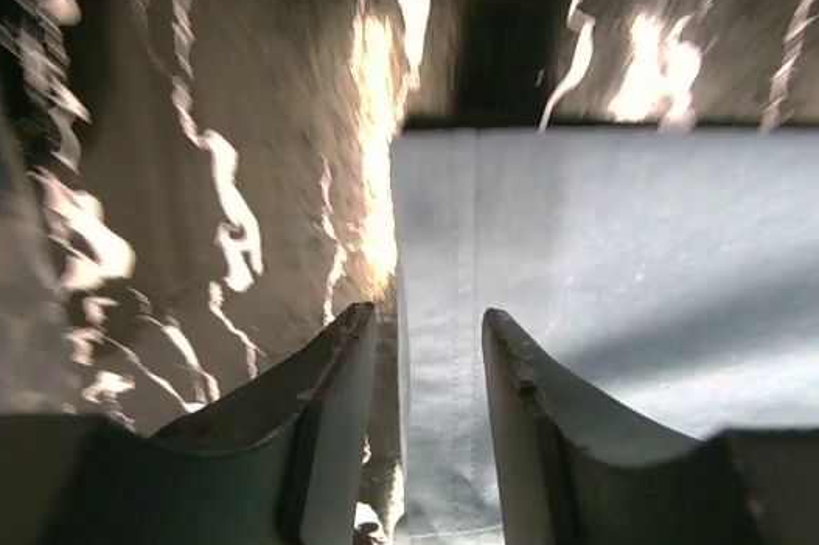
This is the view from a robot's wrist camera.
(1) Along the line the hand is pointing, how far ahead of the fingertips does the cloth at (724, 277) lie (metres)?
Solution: About 0.023 m
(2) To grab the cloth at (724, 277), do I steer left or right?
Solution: Right
